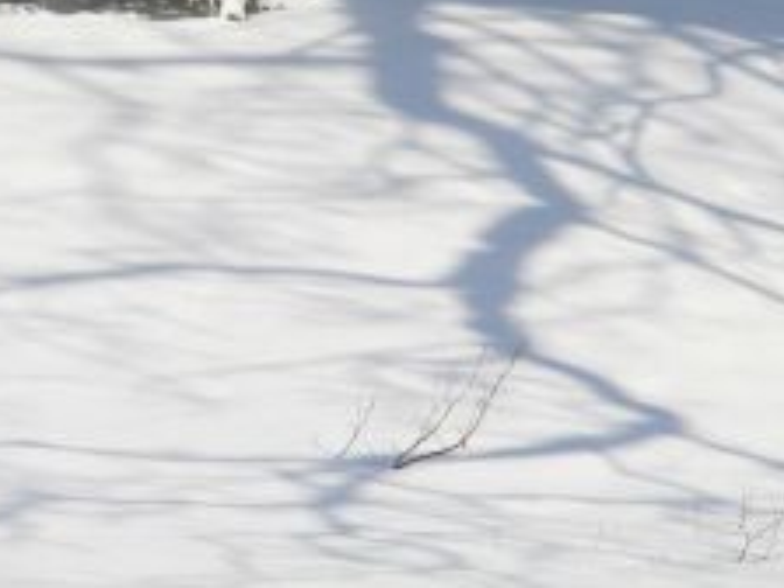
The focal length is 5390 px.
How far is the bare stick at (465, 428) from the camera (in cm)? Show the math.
Endpoints: (513, 354), (405, 468)
Physical span ≈ 33.4 cm
Span in the image = √((513 − 405)² + (468 − 354)²) = 157 px
Distance = focal length × physical span ÷ span in the image = 5390 × 33.4 ÷ 157 = 1146.7 cm
